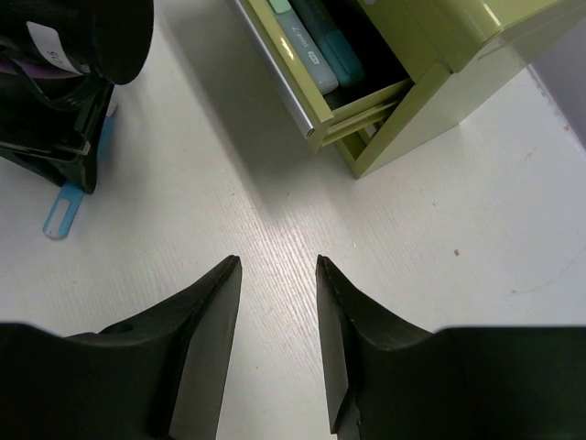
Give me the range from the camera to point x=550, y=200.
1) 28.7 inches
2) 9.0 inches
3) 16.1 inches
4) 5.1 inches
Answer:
3
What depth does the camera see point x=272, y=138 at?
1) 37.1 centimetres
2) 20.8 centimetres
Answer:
1
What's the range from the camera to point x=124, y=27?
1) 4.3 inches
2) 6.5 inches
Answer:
2
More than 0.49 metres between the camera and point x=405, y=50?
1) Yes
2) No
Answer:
2
